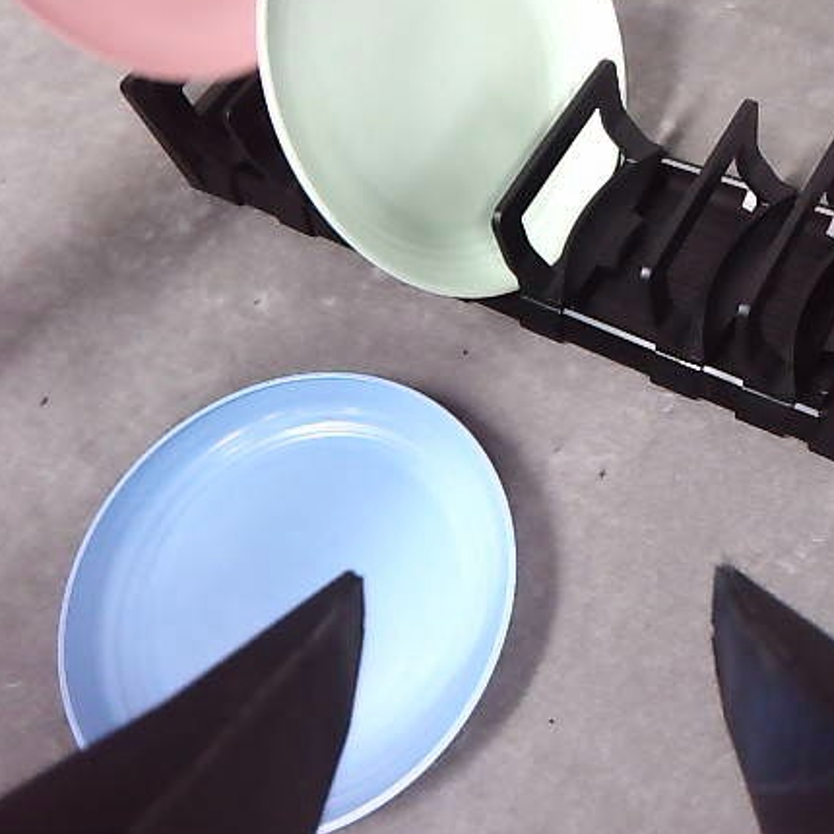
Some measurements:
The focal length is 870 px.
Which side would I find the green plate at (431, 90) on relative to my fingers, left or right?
left
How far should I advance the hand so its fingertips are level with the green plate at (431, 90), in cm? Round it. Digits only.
32
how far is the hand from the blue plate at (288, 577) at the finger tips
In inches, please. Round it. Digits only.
12
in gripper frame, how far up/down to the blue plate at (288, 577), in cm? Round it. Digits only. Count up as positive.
-15
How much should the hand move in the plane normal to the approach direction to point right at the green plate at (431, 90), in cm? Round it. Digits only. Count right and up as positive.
(-5, 5)
